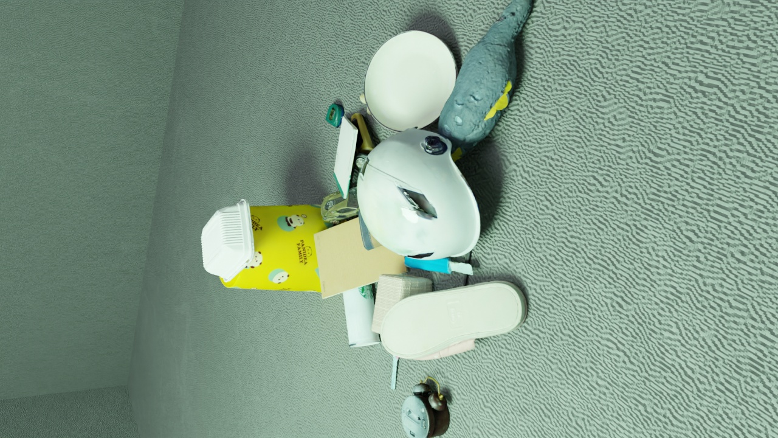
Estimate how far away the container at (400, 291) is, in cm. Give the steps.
Edges: (371, 330), (431, 281)
Physical size across the view ≈ 14.7 cm
Size in the image = √((431 - 371)² + (330 - 281)²) = 77 px
Focal length ≈ 560 px
Distance from the camera = focal length · physical size / size in the image = 560 · 14.7 / 77 = 106.9 cm
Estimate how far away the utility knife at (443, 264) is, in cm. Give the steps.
Edges: (404, 263), (472, 267)
Physical size across the view ≈ 12.5 cm
Size in the image = √((472 - 404)² + (267 - 263)²) = 68 px
Distance from the camera = focal length · physical size / size in the image = 560 · 12.5 / 68 = 102.9 cm
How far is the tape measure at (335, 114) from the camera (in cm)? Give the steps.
Edges: (340, 104), (332, 126)
Physical size across the view ≈ 5.5 cm
Size in the image = √((340 - 332)² + (126 - 104)²) = 23 px
Distance from the camera = focal length · physical size / size in the image = 560 · 5.5 / 23 = 133.9 cm
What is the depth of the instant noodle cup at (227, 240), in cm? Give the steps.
Edges: (222, 208), (229, 281)
Physical size across the view ≈ 15.6 cm
Size in the image = √((229 - 222)² + (281 - 208)²) = 73 px
Distance from the camera = focal length · physical size / size in the image = 560 · 15.6 / 73 = 119.7 cm
